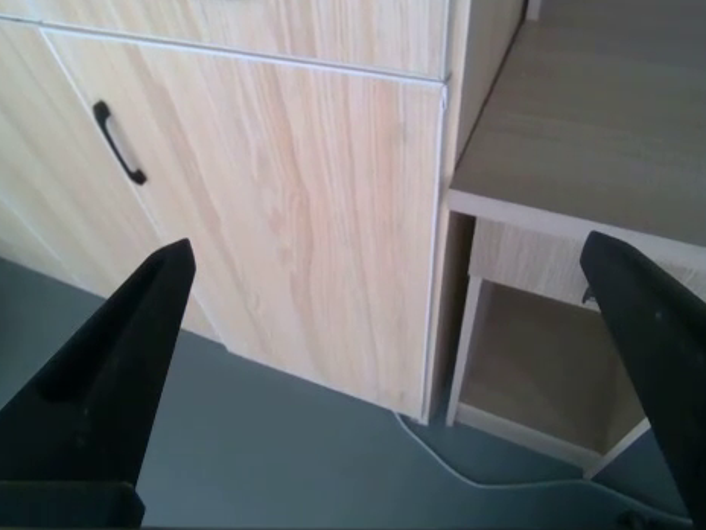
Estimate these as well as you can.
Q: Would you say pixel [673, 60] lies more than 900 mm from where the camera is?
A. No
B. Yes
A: A
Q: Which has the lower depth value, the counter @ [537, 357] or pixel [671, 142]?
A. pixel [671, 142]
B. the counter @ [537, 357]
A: A
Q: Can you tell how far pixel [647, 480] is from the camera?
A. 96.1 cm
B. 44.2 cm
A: A
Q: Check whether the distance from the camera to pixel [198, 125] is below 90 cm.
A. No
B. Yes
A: B
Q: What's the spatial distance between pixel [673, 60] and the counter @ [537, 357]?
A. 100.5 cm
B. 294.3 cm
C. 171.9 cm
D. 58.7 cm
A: D
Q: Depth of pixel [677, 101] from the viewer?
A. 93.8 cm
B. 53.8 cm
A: B
